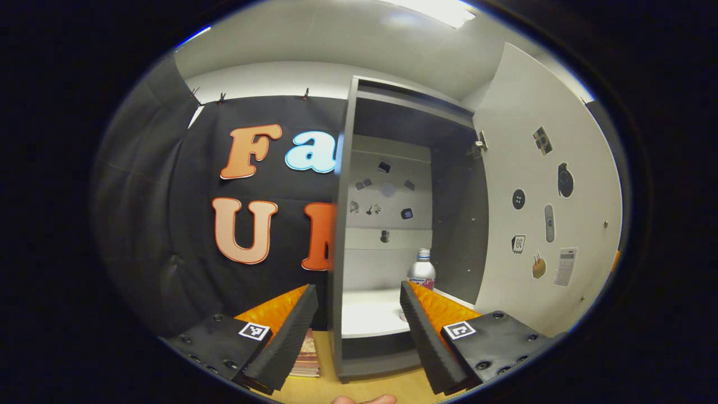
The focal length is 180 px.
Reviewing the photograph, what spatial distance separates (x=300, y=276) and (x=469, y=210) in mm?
652

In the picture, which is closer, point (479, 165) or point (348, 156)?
point (348, 156)

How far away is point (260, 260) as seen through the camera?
0.613 metres

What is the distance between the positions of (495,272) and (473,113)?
512 millimetres

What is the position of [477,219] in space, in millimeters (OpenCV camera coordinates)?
(310, 50, 387)

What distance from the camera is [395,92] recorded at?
36.7 cm

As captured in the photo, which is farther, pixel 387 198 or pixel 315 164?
pixel 315 164

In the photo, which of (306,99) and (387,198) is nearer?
(387,198)

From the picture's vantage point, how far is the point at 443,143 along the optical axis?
558 millimetres

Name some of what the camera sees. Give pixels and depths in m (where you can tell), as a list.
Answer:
- wooden table (376,388)
- silver bottle (421,268): 0.338 m
- door (538,213)
- grey cabinet (339,224): 0.287 m

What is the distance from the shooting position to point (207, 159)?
61.9cm

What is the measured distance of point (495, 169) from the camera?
0.335 metres

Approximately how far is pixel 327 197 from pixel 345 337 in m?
0.551

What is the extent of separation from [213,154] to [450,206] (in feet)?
3.408

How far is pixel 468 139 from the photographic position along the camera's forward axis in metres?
0.424

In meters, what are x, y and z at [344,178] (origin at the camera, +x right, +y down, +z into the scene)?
(-0.022, -0.047, 0.299)

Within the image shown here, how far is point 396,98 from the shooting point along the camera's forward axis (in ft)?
1.202

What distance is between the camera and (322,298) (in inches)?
24.91
